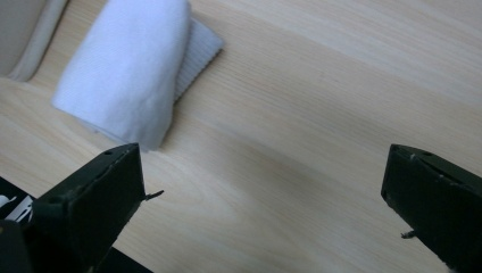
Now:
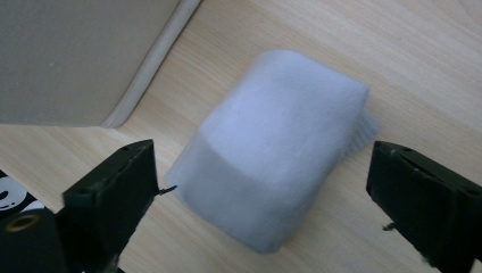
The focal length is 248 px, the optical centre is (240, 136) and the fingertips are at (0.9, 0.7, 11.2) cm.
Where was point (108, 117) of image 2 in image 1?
[13, 69]
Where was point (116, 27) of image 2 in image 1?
out of view
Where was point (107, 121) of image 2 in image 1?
[13, 73]
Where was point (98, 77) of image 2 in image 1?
out of view
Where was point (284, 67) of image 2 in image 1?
out of view
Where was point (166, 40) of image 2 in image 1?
[58, 1]
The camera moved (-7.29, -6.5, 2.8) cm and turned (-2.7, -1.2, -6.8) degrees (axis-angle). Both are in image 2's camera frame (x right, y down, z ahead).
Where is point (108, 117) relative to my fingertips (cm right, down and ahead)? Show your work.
Same point in image 1: (13, 69)
Lens distortion: small
With the camera's turn undone = (13, 69) rotated by (2.7, 1.2, 6.8) degrees = (29, 31)
Parallax in y = 31 − 117 = -86 px
Pixels from centre = 31 − 136 = -105 px
Depth = (focal length × move down − pixels from centre × move ahead) ÷ parallax = (248 × (-6.5) − (-105) × 2.8) ÷ (-86) = (-1612 − (-294)) ÷ (-86) = -1318 ÷ (-86) = 15.3 cm
Right of the camera = (x − centre x) × depth ÷ focal length = (108 − 240) × 15.3 ÷ 248 = -8.1 cm
Down from the camera = (y − centre y) × depth ÷ focal length = (117 − 136) × 15.3 ÷ 248 = -1.2 cm
From the fingertips = (right, down, depth) − fingertips = (-8.1, -1.2, 15.3) − (0.9, 0.7, 11.2) = (-9.0, -1.9, 4.1) cm
Would the fingertips close on that exact spot? no
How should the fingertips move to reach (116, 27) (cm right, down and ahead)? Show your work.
Same point in image 1: out of view, so can't triangulate
Estimated depth ≈ 11.8 cm
Right of the camera = (x − centre x) × depth ÷ focal length = (116 − 240) × 11.8 ÷ 248 = -5.9 cm
Down from the camera = (y − centre y) × depth ÷ focal length = (27 − 136) × 11.8 ÷ 248 = -5.2 cm
From the fingertips = (right, down, depth) − fingertips = (-5.9, -5.2, 11.8) − (0.9, 0.7, 11.2) = (-6.8, -5.9, 0.6) cm
Would the fingertips close on that exact spot? no
